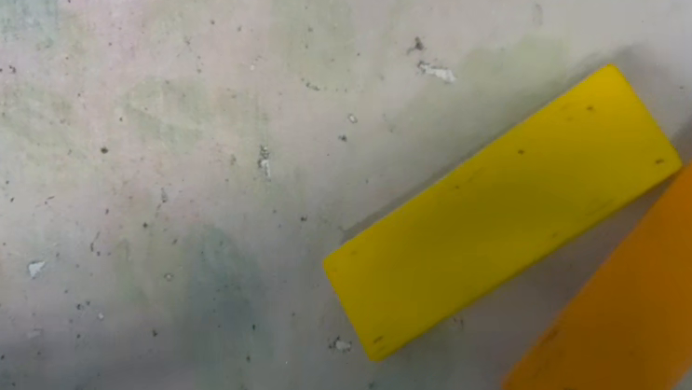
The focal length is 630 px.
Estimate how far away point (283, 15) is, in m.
0.203
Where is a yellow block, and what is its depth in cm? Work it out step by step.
Position in the image: (587, 154)
Endpoints: (344, 309), (650, 113)
Size in pixels = √((650 − 344)² + (309 − 113)²) = 363 px
True size ≈ 9.1 cm
Distance from the camera = focal length × true size ÷ size in pixels = 630 × 9.1 ÷ 363 = 15.8 cm
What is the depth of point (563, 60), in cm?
17.6
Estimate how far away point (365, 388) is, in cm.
18.1
